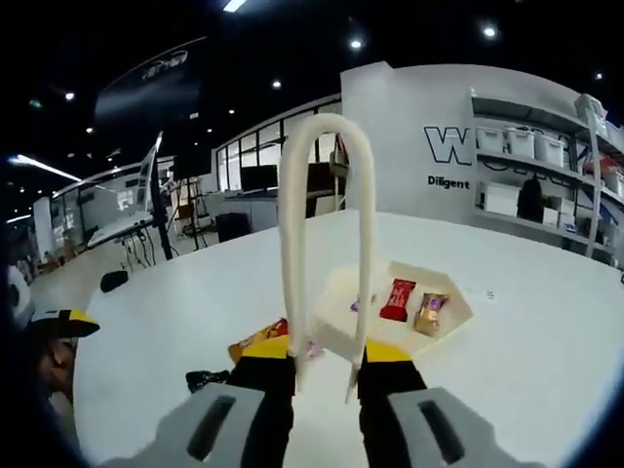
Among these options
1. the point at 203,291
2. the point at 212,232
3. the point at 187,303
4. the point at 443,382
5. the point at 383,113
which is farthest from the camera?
the point at 212,232

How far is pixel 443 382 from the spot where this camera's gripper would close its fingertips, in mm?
136

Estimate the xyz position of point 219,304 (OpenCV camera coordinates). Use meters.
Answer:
(-0.164, 0.094, 0.291)

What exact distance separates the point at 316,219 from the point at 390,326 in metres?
0.67

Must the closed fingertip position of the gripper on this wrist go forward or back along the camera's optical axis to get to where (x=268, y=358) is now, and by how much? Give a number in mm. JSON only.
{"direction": "back", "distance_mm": 53}

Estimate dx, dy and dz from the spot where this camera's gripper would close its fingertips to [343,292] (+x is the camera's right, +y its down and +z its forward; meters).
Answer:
(0.019, 0.013, 0.163)

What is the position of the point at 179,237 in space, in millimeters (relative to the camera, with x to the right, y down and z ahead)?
(-3187, -191, 3794)

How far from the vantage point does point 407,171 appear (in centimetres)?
224.0

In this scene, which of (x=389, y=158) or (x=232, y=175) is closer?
(x=389, y=158)

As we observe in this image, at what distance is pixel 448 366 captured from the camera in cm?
16.2

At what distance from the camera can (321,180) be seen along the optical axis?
3214 mm

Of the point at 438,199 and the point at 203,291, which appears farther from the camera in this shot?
the point at 438,199

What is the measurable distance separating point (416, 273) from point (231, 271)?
0.36 m

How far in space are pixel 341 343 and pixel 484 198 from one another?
2168 millimetres

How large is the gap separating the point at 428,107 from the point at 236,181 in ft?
16.33

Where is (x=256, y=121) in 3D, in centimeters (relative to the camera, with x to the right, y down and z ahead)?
(-156.6, -298.1, 407.9)

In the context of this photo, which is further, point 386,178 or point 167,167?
point 167,167

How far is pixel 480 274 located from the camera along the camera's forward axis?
1.104ft

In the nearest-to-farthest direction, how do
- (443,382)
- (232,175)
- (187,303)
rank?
1. (443,382)
2. (187,303)
3. (232,175)

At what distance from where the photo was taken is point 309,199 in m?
2.29

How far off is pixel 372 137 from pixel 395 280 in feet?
8.14

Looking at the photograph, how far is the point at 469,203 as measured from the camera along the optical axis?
1869 mm

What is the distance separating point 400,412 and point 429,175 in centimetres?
255.5

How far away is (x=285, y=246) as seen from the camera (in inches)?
2.40

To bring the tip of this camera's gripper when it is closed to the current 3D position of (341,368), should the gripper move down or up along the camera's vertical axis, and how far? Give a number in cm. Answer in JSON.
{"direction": "down", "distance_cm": 7.0}

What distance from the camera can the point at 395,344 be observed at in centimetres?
20.0

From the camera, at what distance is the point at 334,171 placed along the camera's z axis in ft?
7.97
